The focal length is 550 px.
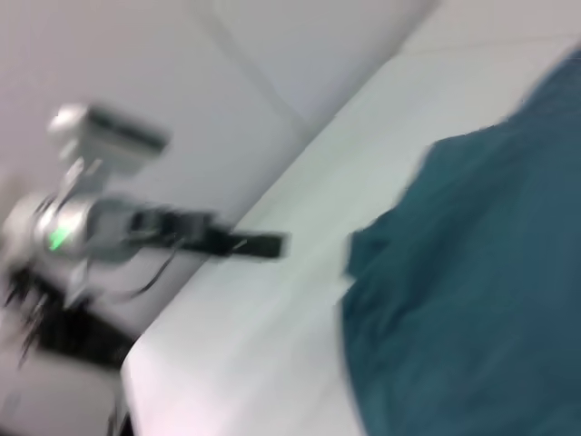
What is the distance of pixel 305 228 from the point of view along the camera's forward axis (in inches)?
25.64

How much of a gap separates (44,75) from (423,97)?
475 mm

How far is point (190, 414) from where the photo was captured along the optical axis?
57.9 cm

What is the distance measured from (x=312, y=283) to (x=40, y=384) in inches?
36.48

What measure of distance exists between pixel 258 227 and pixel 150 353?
0.227 metres

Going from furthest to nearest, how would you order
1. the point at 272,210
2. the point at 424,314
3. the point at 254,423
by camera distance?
1. the point at 272,210
2. the point at 254,423
3. the point at 424,314

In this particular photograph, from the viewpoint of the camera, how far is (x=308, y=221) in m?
0.657

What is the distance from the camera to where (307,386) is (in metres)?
0.470

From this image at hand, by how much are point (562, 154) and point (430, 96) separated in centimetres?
24.0

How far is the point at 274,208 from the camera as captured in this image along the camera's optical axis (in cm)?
75.4

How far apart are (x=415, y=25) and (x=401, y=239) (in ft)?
1.519

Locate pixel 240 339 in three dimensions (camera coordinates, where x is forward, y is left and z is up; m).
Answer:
(0.600, 0.061, -0.129)

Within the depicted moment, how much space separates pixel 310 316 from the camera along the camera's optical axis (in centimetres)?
52.9

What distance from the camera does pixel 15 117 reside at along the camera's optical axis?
708 mm

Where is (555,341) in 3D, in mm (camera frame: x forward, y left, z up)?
(329, -153, -71)

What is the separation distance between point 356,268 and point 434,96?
0.244m

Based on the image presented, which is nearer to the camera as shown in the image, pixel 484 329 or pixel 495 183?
pixel 484 329

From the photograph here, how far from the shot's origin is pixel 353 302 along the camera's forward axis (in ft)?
1.556

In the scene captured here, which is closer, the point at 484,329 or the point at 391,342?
the point at 484,329

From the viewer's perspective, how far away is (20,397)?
121.4 cm

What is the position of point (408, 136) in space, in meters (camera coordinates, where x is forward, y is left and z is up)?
(0.611, -0.125, 0.093)

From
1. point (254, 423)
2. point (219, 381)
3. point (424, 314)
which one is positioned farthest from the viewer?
point (219, 381)

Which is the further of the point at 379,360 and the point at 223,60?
the point at 223,60
